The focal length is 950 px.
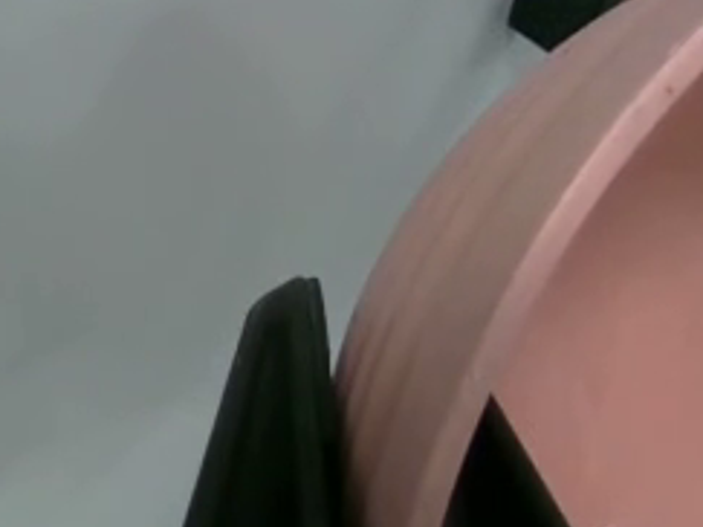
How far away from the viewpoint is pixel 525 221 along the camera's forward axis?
0.078m

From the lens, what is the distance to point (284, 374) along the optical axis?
0.319ft

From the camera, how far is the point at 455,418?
0.074m

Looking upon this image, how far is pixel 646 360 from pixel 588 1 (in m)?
0.117

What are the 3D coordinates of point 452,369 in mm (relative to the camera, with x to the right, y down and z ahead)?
(8, 9, 76)

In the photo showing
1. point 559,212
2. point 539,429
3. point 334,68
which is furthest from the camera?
point 334,68

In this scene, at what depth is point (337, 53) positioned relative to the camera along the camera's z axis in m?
0.210

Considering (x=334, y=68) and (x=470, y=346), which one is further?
(x=334, y=68)

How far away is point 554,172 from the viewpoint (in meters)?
0.079

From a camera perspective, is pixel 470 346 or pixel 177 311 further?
pixel 177 311

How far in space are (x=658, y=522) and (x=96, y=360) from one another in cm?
12.6

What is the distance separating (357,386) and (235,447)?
0.013 m

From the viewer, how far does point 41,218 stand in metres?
0.177

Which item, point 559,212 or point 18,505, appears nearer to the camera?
point 559,212

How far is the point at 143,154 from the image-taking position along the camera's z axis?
0.185 metres

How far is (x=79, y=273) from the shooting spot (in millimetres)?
193

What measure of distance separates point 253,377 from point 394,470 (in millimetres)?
23

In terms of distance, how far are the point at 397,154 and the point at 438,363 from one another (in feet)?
0.587

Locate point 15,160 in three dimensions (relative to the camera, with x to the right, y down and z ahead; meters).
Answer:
(-0.059, -0.018, 0.165)

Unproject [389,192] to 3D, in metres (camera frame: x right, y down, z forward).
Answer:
(0.010, -0.019, 0.263)

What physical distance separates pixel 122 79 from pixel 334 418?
4.20 inches

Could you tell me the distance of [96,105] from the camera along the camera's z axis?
0.175 meters

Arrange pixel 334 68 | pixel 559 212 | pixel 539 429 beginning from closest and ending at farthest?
1. pixel 559 212
2. pixel 539 429
3. pixel 334 68
